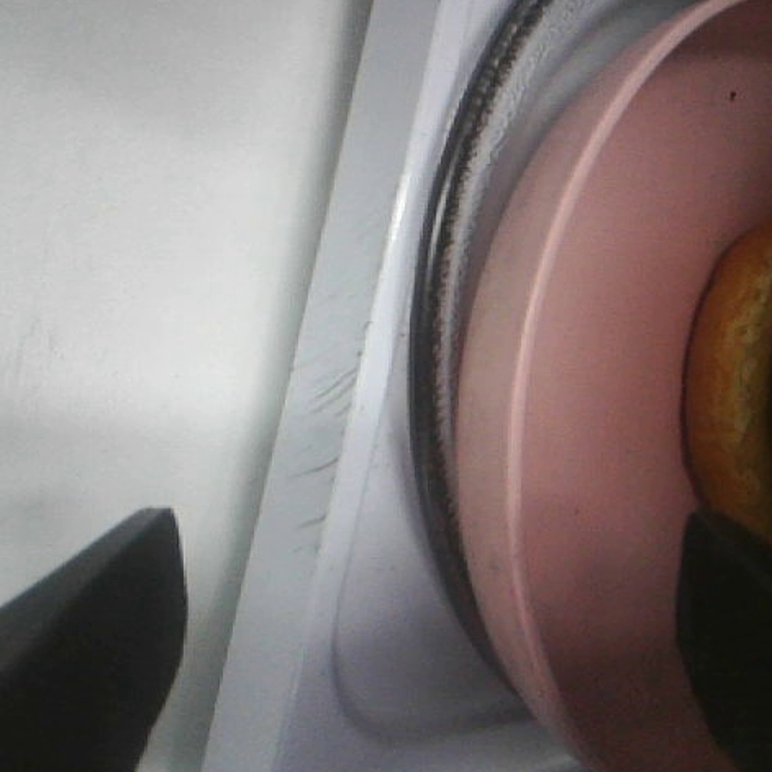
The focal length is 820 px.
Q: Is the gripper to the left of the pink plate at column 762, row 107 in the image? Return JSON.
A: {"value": true}
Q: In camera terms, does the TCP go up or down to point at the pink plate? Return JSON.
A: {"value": "up"}
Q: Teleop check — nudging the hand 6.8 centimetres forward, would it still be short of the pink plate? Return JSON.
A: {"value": true}
